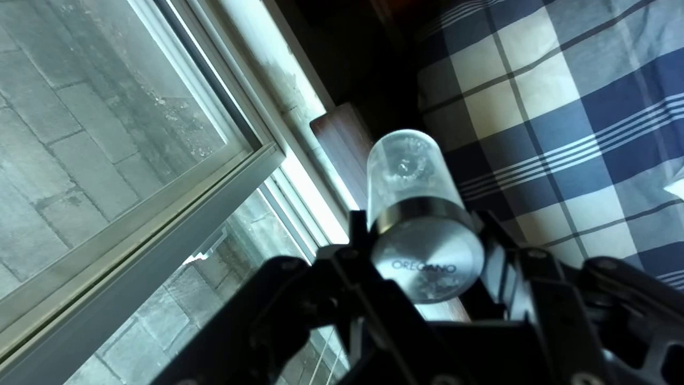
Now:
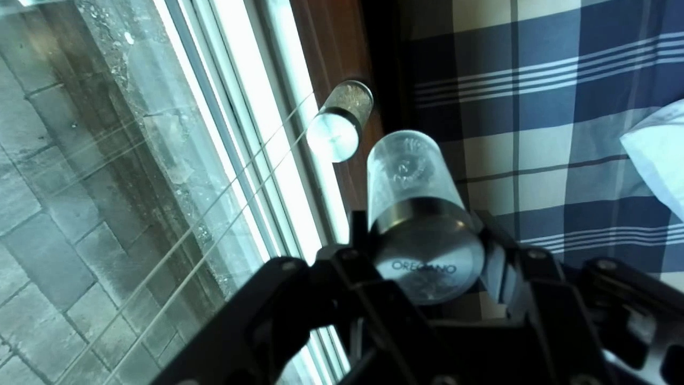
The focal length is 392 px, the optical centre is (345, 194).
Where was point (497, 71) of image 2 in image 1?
[526, 160]
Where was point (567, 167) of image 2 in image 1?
[625, 220]
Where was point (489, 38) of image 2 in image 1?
[509, 137]
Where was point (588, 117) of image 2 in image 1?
[625, 176]
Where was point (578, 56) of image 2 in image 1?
[594, 133]
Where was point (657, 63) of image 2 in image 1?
[674, 120]
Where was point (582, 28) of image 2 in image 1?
[588, 112]
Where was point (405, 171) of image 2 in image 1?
moved
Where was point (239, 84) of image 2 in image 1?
[321, 232]
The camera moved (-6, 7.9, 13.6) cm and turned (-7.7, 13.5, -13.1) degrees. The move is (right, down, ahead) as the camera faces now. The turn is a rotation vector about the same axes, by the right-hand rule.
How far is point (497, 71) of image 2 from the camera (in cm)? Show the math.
In image 1: (526, 160)
Lens distortion: small
Without the rotation = (526, 160) rotated by (7.7, -13.5, 13.1) degrees = (434, 140)
Disparity in y = 140 − 71 = 69 px
Pixels from centre = 140 − 194 = -54 px
Depth = (focal length × move down − pixels from centre × move ahead) / disparity = (392 × 7.9 − (-54) × 13.6) / 69 = (3096.8 − (-734.4)) / 69 = 3831.2 / 69 = 55.5 cm
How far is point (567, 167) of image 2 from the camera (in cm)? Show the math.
In image 1: (625, 220)
Lens distortion: small
Without the rotation = (625, 220) rotated by (7.7, -13.5, 13.1) degrees = (497, 213)
Disparity in x = 497 − 567 = -70 px
Pixels from centre = 497 − 345 = 152 px
Depth = (focal length × move right − pixels from centre × move ahead) / disparity = (392 × (-6) − 152 × 13.6) / (-70) = (-2352 − 2067.2) / (-70) = -4419.2 / (-70) = 63.1 cm
